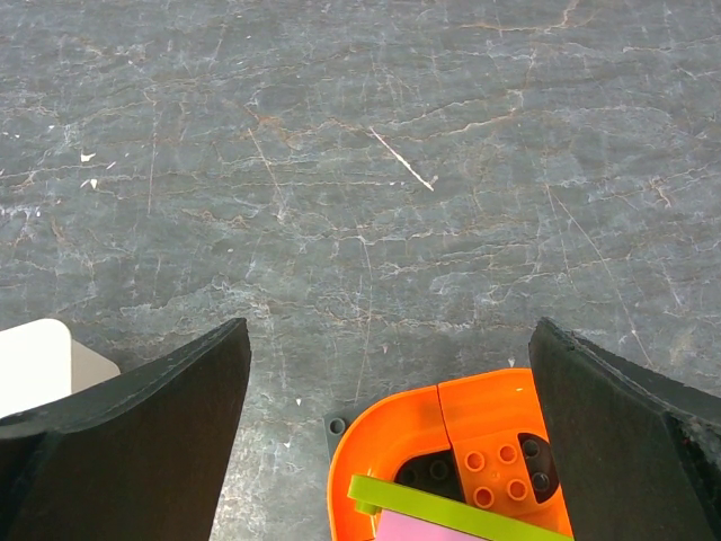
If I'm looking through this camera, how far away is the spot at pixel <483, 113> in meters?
Looking through the camera, the spot at pixel <483, 113> is about 0.339 meters away.
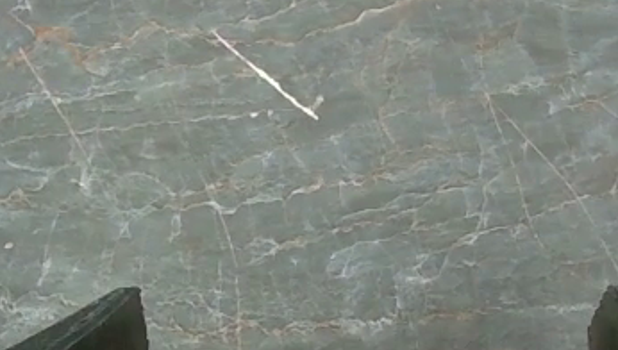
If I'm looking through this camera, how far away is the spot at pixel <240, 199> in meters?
Looking through the camera, the spot at pixel <240, 199> is about 0.325 meters away.
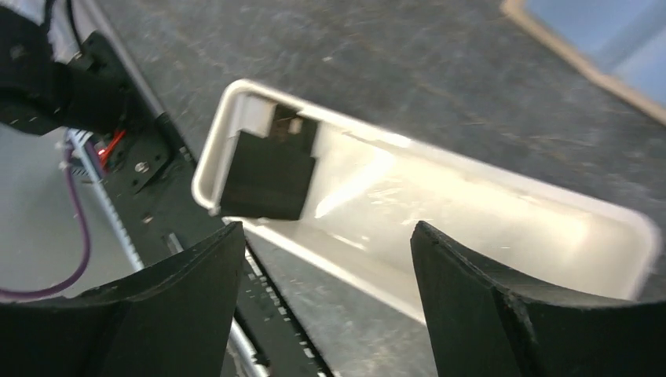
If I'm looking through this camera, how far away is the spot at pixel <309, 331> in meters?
Looking through the camera, the spot at pixel <309, 331> is about 0.285 meters away.
